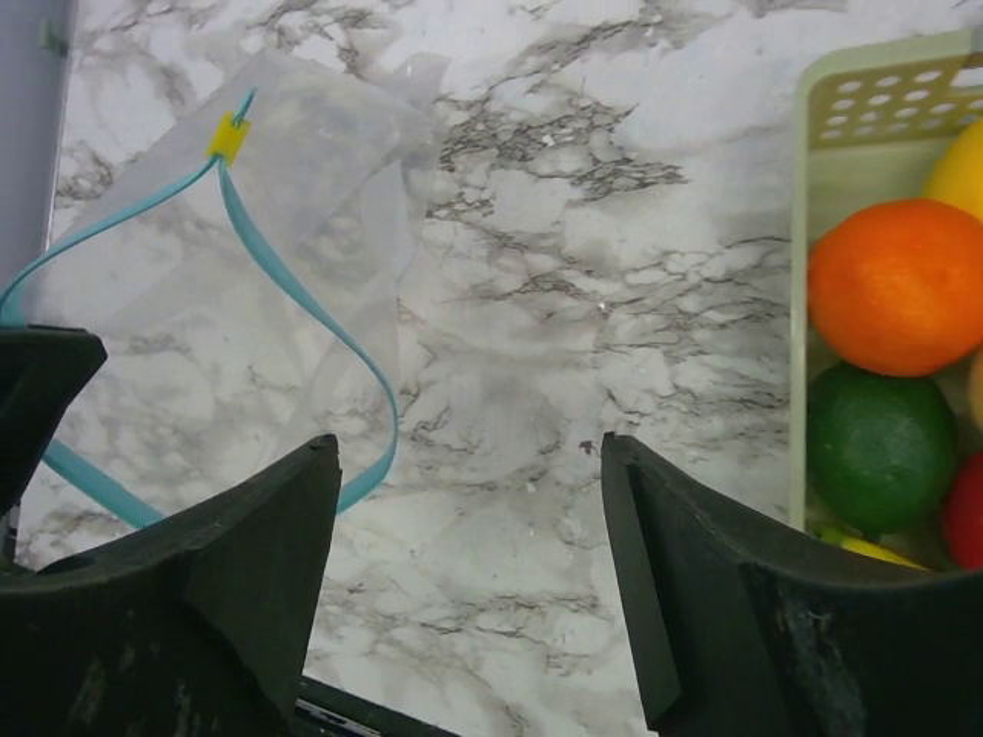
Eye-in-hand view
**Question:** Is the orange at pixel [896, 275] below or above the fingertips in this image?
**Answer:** above

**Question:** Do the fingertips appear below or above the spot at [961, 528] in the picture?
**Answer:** above

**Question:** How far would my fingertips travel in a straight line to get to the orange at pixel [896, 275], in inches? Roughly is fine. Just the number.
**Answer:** 8

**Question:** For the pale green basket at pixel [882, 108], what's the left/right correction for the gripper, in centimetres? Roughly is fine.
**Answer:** 19 right

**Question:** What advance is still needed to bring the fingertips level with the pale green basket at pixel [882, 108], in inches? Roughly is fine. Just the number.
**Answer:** 8

